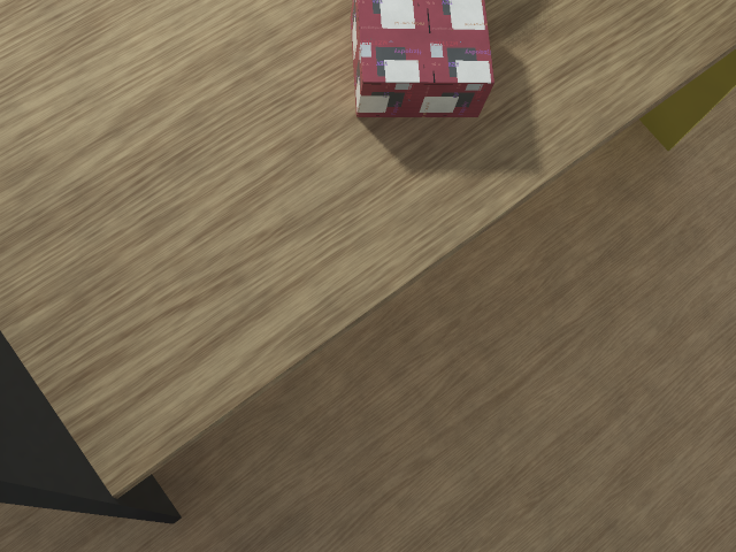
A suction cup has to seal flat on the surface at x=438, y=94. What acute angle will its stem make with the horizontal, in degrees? 0
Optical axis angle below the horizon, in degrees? 71
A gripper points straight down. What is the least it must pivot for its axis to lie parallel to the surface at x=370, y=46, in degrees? 90
